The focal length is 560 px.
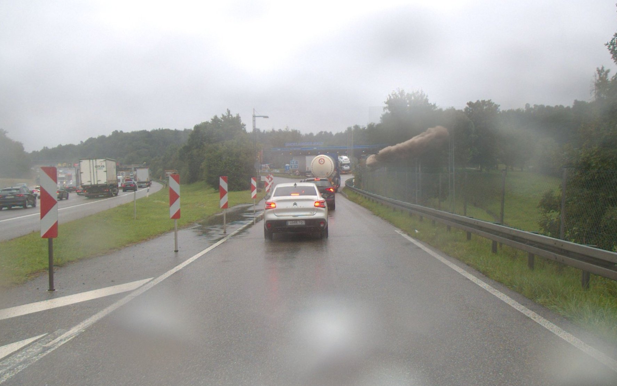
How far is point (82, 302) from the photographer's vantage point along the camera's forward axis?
8.36 meters

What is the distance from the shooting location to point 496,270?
962 cm

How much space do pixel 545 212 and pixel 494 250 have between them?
1.44m

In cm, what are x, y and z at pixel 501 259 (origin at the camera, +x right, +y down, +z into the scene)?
(353, 115, 1020)

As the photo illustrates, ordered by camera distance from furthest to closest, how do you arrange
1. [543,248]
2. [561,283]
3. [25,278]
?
[25,278] > [543,248] > [561,283]

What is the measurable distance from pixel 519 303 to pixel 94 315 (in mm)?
5870

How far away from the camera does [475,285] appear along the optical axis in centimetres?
848

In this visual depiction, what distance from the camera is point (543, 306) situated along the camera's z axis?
22.9 feet

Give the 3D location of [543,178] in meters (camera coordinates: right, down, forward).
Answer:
(4.33, -0.25, 10.26)

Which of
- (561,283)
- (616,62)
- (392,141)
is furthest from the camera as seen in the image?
(392,141)

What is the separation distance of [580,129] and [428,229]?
686 centimetres

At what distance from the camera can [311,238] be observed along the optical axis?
14575mm

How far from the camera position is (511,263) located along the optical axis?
9989 millimetres

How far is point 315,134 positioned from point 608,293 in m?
42.9

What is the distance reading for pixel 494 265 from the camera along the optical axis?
393 inches

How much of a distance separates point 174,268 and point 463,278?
5233mm

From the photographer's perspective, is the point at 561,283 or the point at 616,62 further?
the point at 616,62

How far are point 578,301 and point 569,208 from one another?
4.36m

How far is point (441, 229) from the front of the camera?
624 inches

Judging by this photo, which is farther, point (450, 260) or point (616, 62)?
point (450, 260)

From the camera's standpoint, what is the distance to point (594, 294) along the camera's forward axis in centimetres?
708

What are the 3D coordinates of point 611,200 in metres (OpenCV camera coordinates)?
(5.31, 0.12, 9.74)

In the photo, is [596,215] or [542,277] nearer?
[542,277]
